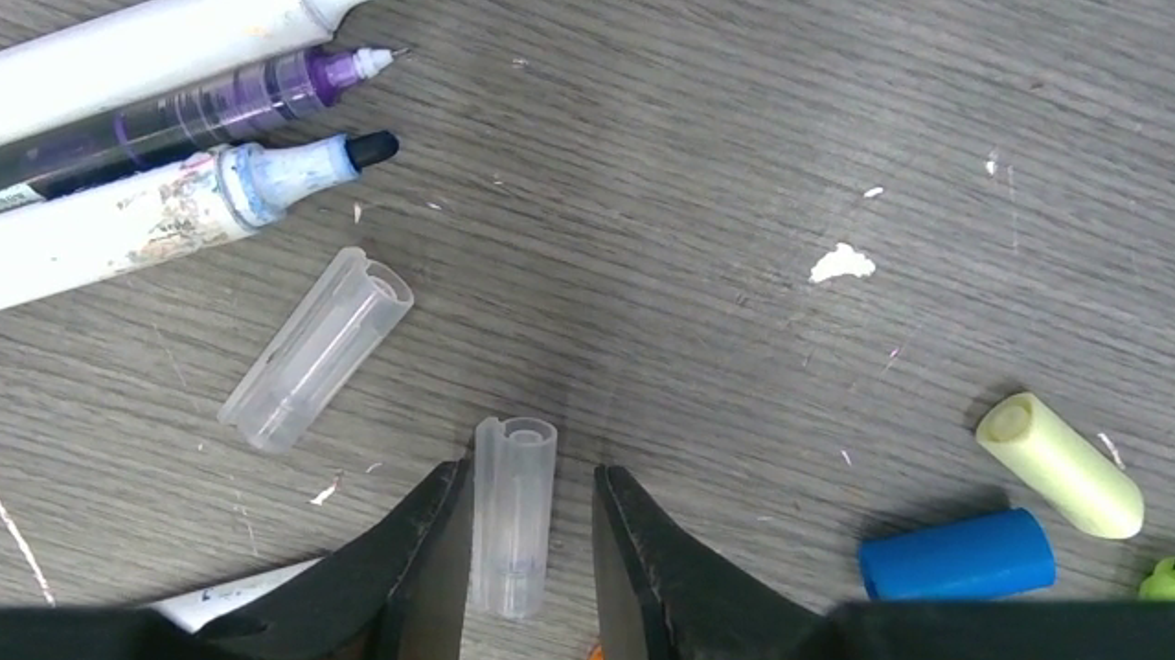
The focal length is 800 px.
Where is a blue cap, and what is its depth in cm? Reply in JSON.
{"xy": [979, 557], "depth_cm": 14.3}
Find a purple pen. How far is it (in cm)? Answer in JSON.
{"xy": [241, 103], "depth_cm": 12.1}
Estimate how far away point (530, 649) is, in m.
0.17
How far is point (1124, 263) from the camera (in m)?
0.13
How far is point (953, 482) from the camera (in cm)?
15.1
